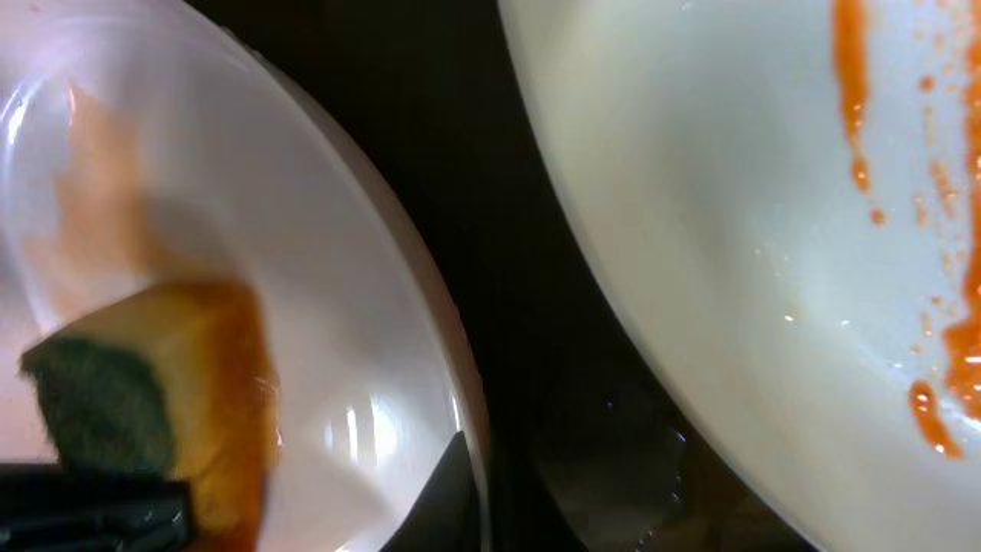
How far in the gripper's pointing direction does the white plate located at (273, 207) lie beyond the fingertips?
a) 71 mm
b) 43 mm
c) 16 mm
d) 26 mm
d) 26 mm
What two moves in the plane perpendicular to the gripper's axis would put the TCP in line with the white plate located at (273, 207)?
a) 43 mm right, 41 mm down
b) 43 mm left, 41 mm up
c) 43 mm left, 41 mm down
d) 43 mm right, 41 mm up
b) 43 mm left, 41 mm up
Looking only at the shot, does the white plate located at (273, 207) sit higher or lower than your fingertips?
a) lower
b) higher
b) higher
